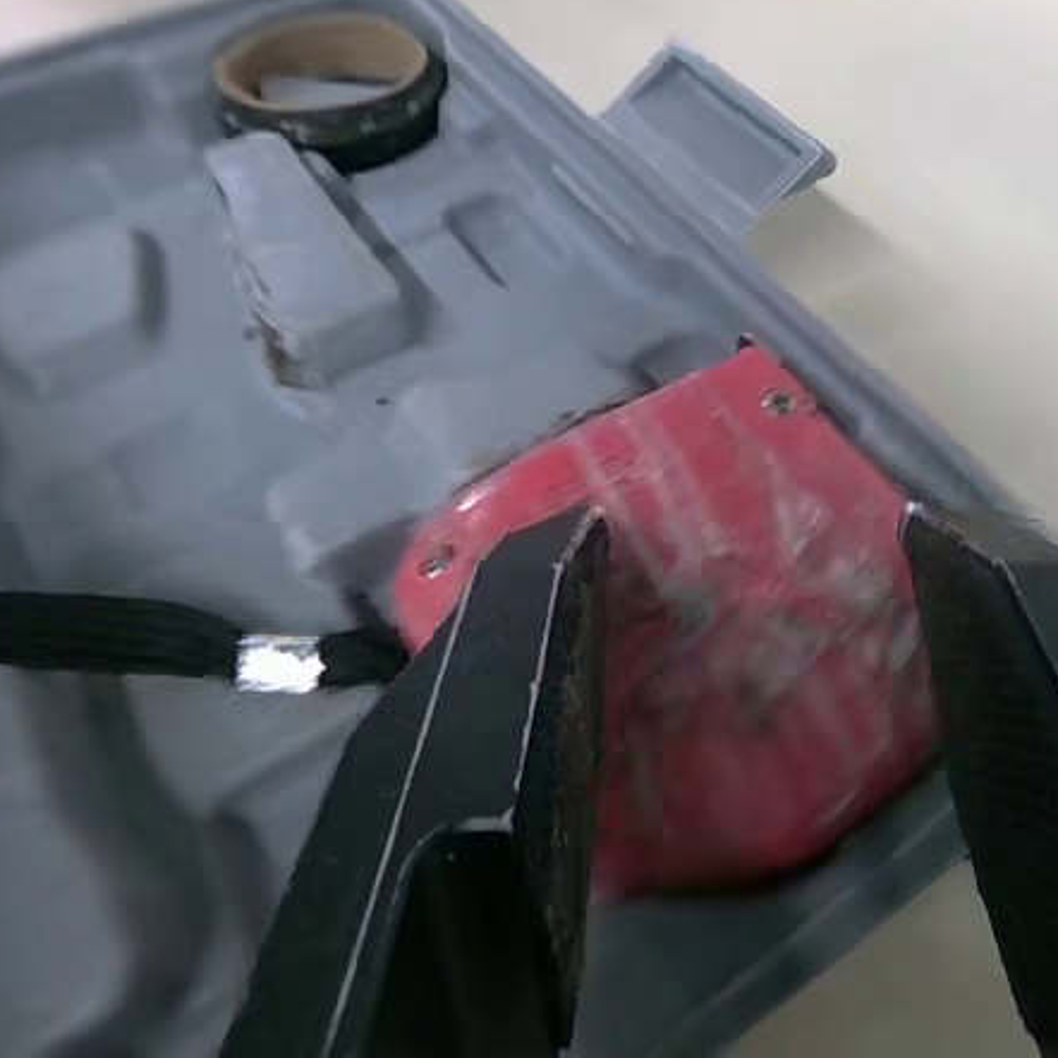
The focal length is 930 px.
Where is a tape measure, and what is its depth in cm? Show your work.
Location: (724, 604)
Edges: (551, 438), (856, 823)
Size in pixels = √((856 − 551)² + (823 − 438)²) = 491 px
True size ≈ 5.6 cm
Distance = focal length × true size / size in pixels = 930 × 5.6 / 491 = 10.6 cm
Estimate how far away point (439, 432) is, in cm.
12.3
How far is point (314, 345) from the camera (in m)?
0.135
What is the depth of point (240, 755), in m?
0.101
